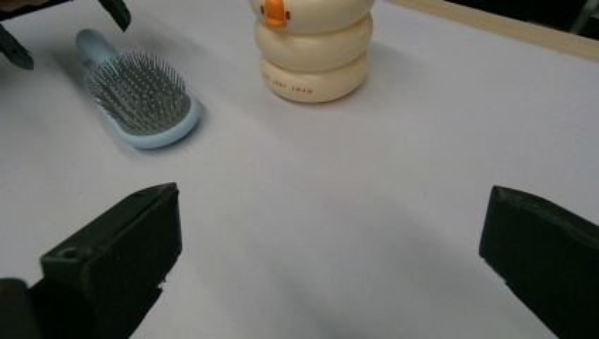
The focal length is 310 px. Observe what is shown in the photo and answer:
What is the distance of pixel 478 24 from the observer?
401mm

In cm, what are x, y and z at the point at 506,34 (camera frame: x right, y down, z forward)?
(25.9, -16.9, 38.1)

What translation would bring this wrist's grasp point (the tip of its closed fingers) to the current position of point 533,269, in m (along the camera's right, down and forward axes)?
(0.048, 0.018, -0.039)

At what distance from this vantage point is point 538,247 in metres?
0.072

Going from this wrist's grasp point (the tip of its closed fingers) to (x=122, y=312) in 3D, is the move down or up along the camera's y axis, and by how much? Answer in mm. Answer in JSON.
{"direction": "down", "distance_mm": 23}

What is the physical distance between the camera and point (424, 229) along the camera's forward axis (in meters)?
0.196

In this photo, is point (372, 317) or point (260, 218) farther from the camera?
point (260, 218)

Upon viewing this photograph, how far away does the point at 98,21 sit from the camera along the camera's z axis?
1.402 feet

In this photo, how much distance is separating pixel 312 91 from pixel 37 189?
233mm

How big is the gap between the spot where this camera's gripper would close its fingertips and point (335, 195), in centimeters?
10.7

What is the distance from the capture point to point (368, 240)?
7.62 inches

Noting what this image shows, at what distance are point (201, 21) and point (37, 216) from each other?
0.306 meters

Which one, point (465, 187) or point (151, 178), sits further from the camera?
point (151, 178)

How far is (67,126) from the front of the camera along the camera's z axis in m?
0.286

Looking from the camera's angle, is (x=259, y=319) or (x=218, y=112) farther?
(x=218, y=112)

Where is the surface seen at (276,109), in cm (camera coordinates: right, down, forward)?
(-2.1, -5.5, 28.2)

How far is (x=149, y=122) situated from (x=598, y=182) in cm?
33.1

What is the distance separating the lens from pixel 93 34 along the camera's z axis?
1.149ft

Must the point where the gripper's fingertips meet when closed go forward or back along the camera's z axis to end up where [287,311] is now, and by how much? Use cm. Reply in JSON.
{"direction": "forward", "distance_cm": 5.7}

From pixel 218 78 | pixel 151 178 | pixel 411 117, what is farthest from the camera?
pixel 218 78

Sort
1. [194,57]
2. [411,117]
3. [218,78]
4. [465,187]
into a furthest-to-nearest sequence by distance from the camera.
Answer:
[194,57] → [218,78] → [411,117] → [465,187]

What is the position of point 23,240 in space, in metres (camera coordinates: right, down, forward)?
(-0.190, 0.049, 0.210)

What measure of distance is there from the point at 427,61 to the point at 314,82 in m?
0.139

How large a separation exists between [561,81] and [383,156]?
19.7cm

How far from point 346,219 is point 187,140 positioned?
152 mm

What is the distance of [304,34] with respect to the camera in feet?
0.751

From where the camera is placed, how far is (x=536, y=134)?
0.796 feet
